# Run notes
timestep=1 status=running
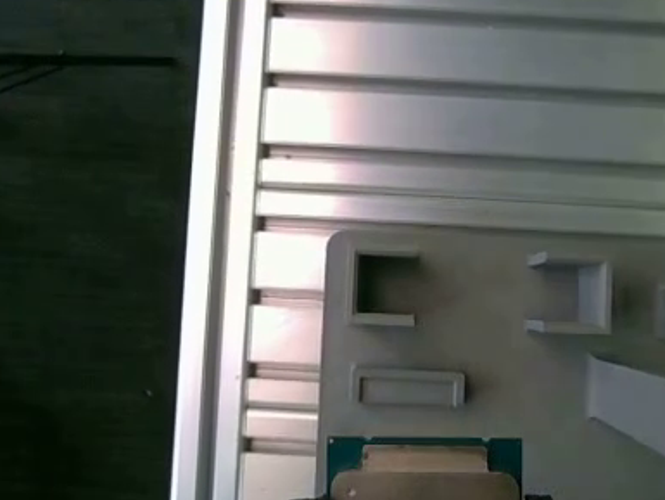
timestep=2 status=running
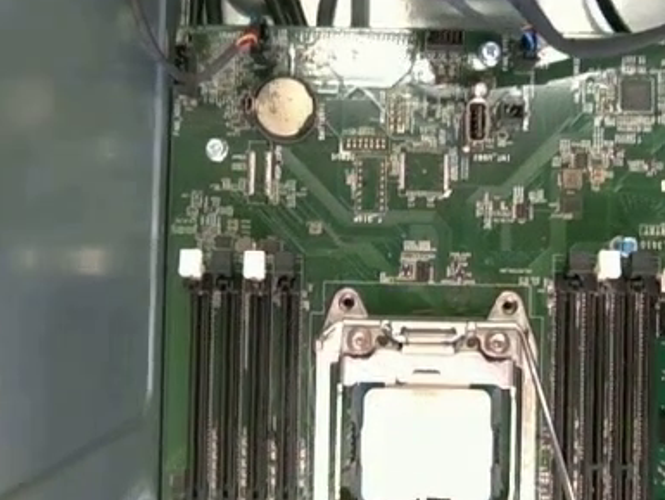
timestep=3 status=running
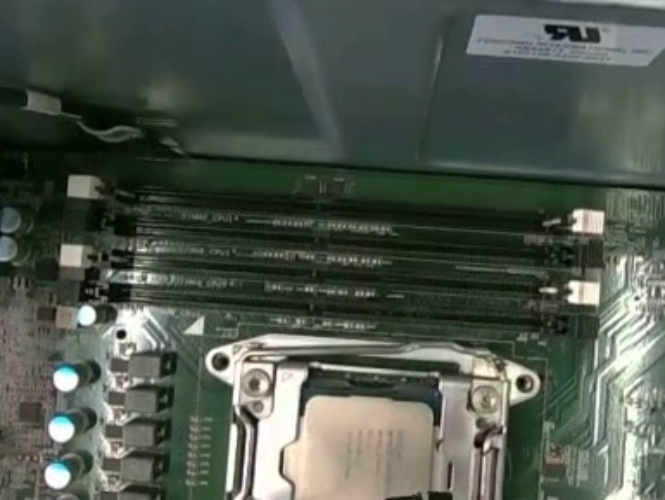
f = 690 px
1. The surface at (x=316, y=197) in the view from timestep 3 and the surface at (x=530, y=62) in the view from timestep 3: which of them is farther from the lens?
The surface at (x=316, y=197) in the view from timestep 3
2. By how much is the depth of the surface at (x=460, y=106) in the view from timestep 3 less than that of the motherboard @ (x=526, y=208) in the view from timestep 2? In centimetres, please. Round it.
9 cm
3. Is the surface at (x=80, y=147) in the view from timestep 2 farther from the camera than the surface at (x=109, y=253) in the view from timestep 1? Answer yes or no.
No
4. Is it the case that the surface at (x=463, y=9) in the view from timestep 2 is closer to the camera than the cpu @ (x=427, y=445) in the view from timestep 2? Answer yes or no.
Yes
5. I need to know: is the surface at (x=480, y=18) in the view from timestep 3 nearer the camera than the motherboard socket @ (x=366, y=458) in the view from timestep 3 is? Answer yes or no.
Yes
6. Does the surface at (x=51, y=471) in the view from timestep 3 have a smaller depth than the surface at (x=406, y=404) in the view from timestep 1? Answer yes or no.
Yes
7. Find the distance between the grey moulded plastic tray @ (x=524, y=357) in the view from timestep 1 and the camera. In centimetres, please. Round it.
36 cm
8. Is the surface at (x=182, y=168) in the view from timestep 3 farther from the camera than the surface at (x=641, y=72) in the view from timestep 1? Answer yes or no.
No
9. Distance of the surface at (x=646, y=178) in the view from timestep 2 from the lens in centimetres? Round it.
23 cm
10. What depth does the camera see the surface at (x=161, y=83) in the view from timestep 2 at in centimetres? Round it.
24 cm
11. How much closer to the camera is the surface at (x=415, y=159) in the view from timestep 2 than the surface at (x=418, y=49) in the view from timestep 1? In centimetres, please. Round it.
14 cm
